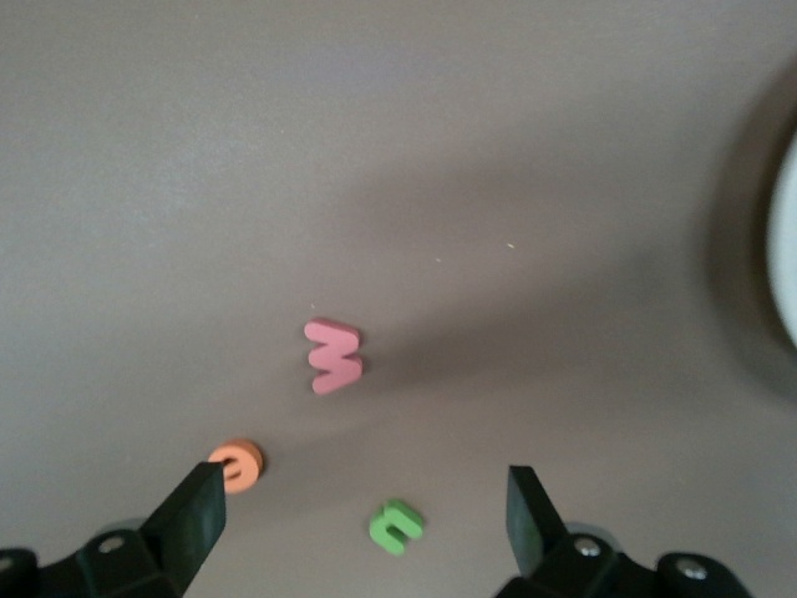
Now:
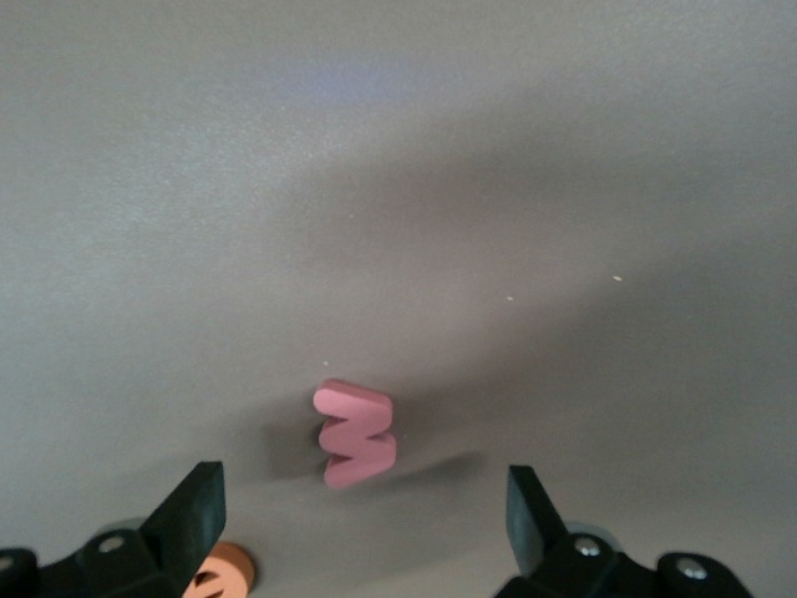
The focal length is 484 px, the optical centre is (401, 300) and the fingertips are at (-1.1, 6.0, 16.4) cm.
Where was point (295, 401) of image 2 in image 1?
[291, 332]
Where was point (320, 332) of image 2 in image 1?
[308, 284]
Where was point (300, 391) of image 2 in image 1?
[293, 325]
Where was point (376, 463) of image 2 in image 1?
[348, 375]
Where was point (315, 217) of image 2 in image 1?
[306, 204]
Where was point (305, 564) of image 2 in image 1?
[299, 453]
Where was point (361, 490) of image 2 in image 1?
[339, 394]
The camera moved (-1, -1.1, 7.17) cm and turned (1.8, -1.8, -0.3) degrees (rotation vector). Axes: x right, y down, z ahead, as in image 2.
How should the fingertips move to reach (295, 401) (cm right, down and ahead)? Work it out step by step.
In image 1: (291, 332)
Lens distortion: small
Corrected for the turn = (291, 332) rotated by (-1.8, 1.8, 0.3) degrees = (306, 347)
Disparity in y = 347 - 401 = -54 px
Pixels from centre = 347 - 300 = 47 px
Depth = (focal length * move down - pixels from centre * move ahead) / disparity = (484 * (-1.1) - 47 * 7.17) / (-54) = (-532.4 - 336.99) / (-54) = -869.39 / (-54) = 16.1 cm
Right of the camera = (x - centre x) * depth / focal length = (295 - 401) * 16.1 / 484 = -3.5 cm
Down from the camera = (y - centre y) * depth / focal length = (401 - 300) * 16.1 / 484 = 3.4 cm
From the fingertips = (right, down, depth) - fingertips = (-3.5, 3.4, 16.1) - (-1.1, 6.0, 16.4) = (-2.4, -2.6, -0.3) cm
Between the fingers? no
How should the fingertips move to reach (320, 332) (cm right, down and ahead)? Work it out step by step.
In image 1: (308, 284)
Lens distortion: small
Corrected for the turn = (308, 284) rotated by (-1.8, 1.8, 0.3) degrees = (324, 299)
Disparity in y = 299 - 332 = -33 px
Pixels from centre = 299 - 300 = -1 px
Depth = (focal length * move down - pixels from centre * move ahead) / disparity = (484 * (-1.1) - (-1) * 7.17) / (-33) = (-532.4 - (-7.17)) / (-33) = -525.23 / (-33) = 15.9 cm
Right of the camera = (x - centre x) * depth / focal length = (320 - 401) * 15.9 / 484 = -2.7 cm
Down from the camera = (y - centre y) * depth / focal length = (332 - 300) * 15.9 / 484 = 1.1 cm
From the fingertips = (right, down, depth) - fingertips = (-2.7, 1.1, 15.9) - (-1.1, 6.0, 16.4) = (-1.6, -4.9, -0.5) cm
Between the fingers? no
